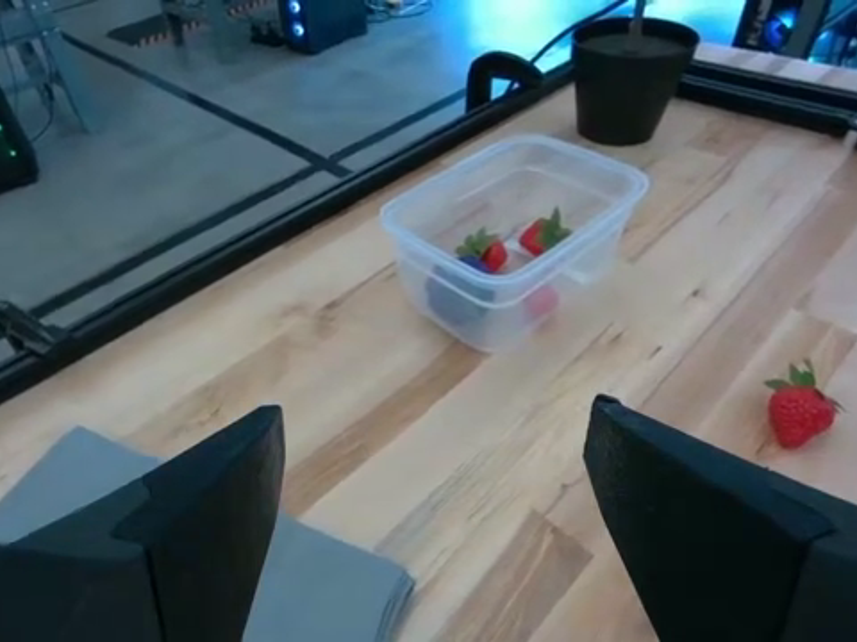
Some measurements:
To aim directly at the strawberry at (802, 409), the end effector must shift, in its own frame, down.
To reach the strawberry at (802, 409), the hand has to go right.
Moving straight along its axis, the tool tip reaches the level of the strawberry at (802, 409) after 199 millimeters.
